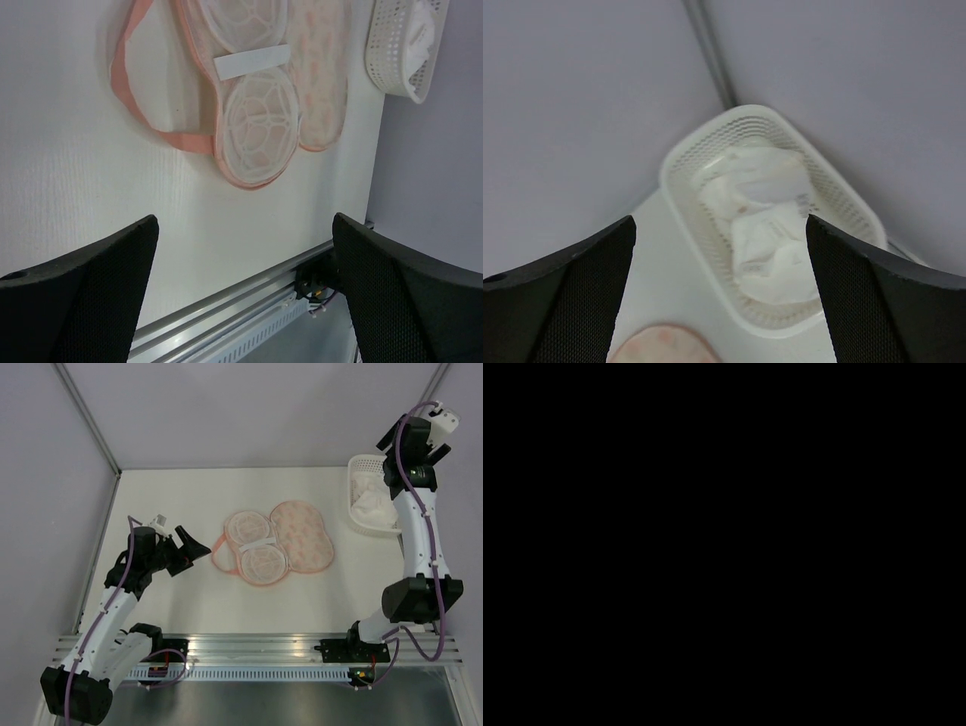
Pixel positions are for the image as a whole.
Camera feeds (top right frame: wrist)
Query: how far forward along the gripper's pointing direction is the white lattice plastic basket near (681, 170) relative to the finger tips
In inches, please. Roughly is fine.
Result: 11 in
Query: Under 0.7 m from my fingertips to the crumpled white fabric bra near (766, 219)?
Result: yes
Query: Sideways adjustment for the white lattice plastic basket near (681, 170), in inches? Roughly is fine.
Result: left 3 in
